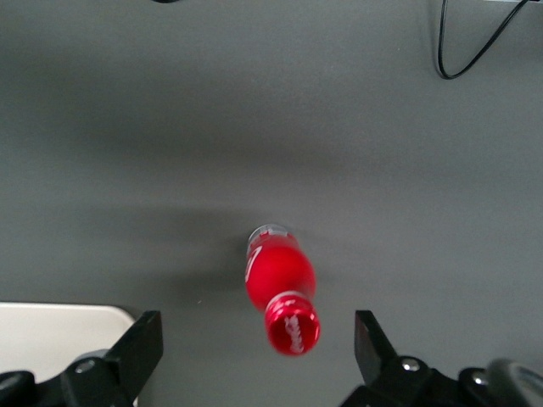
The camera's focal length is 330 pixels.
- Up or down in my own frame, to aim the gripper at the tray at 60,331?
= down
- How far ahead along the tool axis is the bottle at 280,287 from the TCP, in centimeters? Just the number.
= 4.1
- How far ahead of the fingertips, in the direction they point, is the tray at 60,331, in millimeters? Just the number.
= 164
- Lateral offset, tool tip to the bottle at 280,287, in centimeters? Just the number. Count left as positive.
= -1.2
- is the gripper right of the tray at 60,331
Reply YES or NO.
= YES
